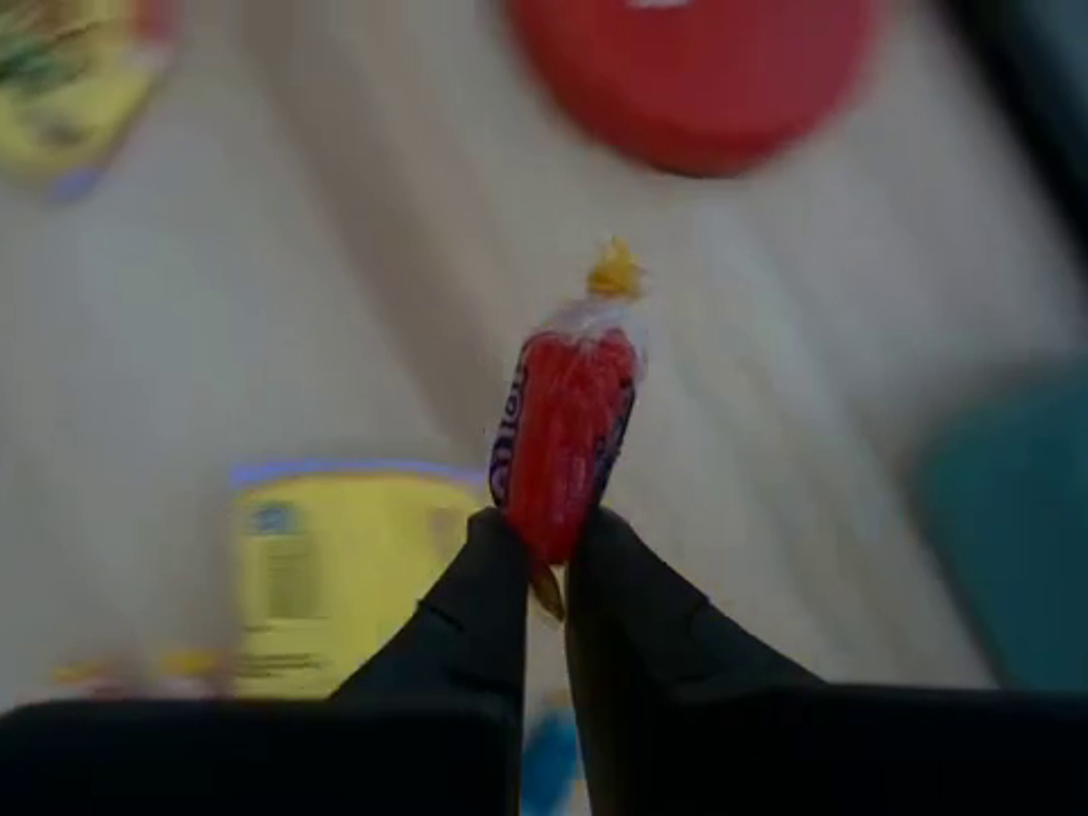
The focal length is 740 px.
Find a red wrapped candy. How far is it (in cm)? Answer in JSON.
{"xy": [567, 431], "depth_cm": 9.5}
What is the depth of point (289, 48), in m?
0.250
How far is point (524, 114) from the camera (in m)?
0.264
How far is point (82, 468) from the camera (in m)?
0.218
